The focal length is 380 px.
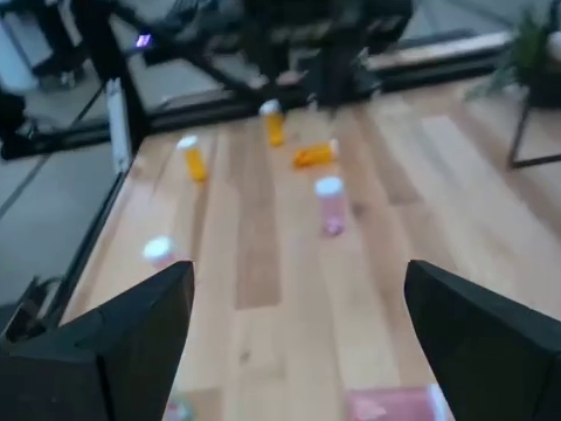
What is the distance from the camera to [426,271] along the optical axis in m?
0.10

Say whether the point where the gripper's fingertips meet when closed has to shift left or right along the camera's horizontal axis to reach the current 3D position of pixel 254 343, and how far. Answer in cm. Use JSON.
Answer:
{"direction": "left", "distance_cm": 2.9}

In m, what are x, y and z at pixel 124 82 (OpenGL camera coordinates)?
(-0.268, 0.219, -0.634)

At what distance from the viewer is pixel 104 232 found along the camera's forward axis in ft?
1.59

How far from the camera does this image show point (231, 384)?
0.992ft

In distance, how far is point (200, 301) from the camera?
373 mm

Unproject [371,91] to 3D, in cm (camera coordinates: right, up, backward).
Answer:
(15.2, 20.1, -64.6)

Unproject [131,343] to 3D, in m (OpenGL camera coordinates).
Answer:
(-0.027, -0.024, -0.066)

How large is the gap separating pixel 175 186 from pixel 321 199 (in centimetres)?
25.3

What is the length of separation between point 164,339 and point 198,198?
17.37 inches

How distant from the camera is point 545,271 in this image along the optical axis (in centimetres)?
33.9

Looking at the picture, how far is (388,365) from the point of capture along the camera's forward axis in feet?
0.97

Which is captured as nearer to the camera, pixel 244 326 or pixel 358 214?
pixel 244 326

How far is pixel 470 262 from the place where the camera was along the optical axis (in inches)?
14.15

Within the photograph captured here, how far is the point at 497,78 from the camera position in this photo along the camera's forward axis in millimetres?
588

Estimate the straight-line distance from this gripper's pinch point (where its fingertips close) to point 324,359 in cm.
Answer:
22.5

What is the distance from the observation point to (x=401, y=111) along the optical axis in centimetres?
60.4

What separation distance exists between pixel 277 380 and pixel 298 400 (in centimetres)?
2.3

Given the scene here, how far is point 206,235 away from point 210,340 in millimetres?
146

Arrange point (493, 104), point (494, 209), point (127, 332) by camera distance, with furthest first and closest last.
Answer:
point (493, 104) > point (494, 209) > point (127, 332)

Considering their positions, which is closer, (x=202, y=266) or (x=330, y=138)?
(x=202, y=266)

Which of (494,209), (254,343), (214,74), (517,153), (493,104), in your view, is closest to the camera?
(254,343)

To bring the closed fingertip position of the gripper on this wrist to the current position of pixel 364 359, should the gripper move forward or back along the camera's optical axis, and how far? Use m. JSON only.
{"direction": "forward", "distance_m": 0.193}

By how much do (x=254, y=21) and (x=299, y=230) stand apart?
219 mm

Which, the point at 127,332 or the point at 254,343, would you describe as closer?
the point at 127,332

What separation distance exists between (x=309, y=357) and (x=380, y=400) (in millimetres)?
63

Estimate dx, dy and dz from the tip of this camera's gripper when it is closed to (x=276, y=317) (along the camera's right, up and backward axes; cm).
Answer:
(-1.0, -7.9, -23.6)
